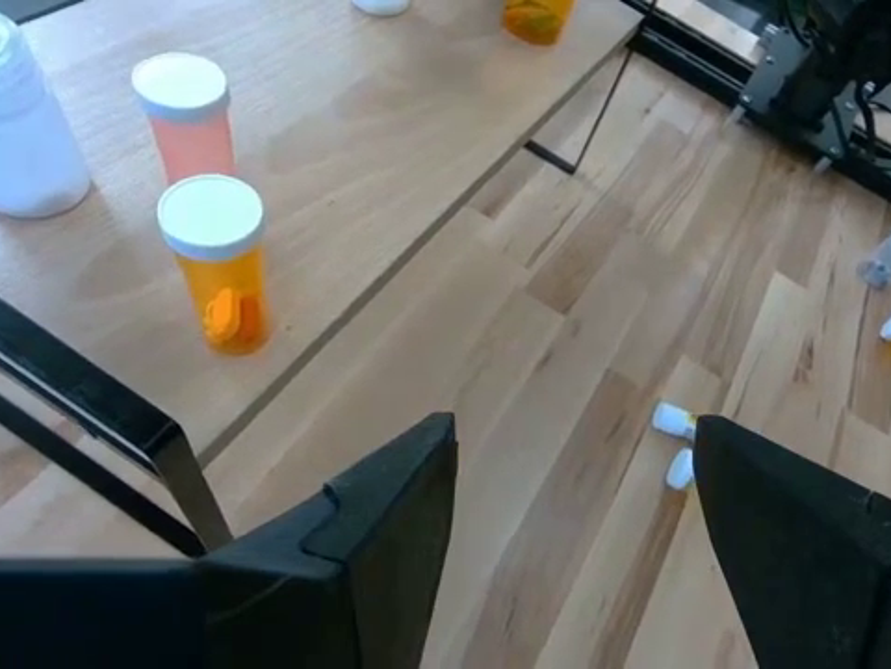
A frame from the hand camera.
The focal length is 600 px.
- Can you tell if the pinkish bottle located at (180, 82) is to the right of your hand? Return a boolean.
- False
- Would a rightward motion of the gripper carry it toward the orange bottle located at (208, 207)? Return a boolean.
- False
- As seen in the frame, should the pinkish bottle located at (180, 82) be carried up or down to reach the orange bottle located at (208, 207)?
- Down
